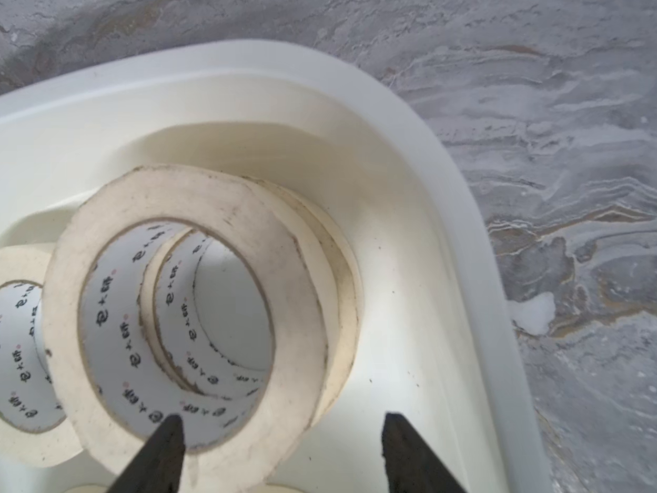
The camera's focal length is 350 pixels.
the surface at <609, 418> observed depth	0.18 meters
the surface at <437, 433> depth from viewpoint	0.18 meters
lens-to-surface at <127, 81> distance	0.10 meters
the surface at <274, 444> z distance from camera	0.12 meters
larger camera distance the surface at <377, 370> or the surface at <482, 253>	the surface at <377, 370>
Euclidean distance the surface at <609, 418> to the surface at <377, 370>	0.10 meters
